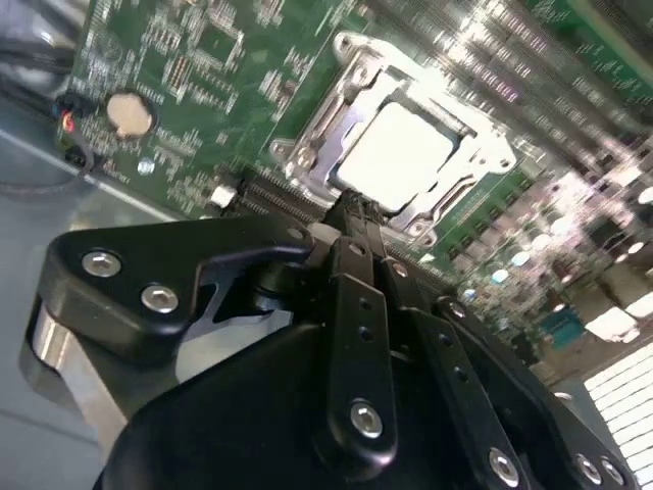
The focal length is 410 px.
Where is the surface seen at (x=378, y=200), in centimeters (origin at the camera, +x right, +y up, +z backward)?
(2.7, 2.1, -20.2)

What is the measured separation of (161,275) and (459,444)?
60mm

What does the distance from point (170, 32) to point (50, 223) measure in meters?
0.097

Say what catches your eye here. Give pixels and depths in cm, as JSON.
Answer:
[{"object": "cpu cover", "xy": [337, 113], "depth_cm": 18.0}]

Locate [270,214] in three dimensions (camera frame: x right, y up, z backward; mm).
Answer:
(-15, 8, -113)

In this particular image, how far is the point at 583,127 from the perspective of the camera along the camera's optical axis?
18.2 cm

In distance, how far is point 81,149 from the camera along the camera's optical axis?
7.71 inches

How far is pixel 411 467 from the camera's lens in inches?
2.57

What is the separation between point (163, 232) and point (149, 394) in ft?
0.114

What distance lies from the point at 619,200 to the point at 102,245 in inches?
9.10

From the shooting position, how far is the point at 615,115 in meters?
0.177

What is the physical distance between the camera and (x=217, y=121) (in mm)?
190

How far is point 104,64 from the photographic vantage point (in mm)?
177

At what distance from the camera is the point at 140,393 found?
65mm

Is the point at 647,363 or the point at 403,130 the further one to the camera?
the point at 647,363

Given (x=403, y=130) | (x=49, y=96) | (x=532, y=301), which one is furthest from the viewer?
(x=532, y=301)

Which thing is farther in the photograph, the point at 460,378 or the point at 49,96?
the point at 49,96

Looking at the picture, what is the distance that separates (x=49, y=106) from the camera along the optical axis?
0.668 feet
